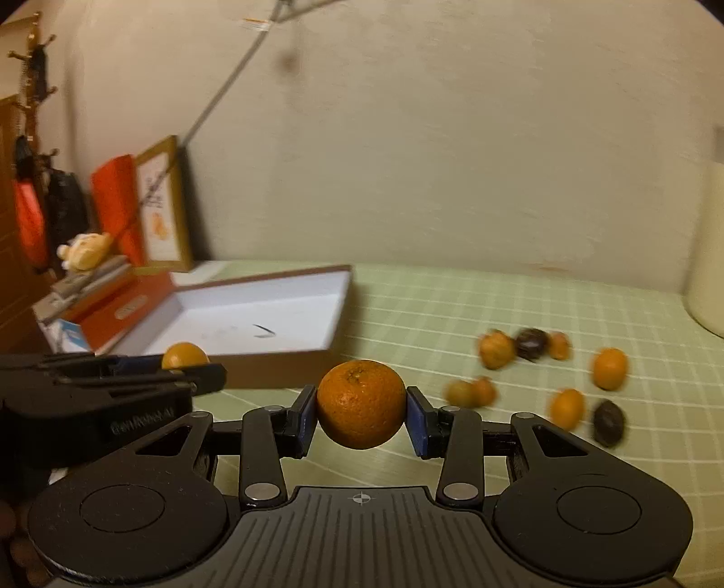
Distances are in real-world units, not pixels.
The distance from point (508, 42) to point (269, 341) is 53 cm.
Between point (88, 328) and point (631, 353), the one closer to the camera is point (631, 353).
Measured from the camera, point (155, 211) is 74 cm away.
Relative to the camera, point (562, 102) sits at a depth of 34 cm.
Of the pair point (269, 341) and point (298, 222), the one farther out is point (298, 222).
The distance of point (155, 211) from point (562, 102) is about 92 cm.
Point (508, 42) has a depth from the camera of 32 cm.
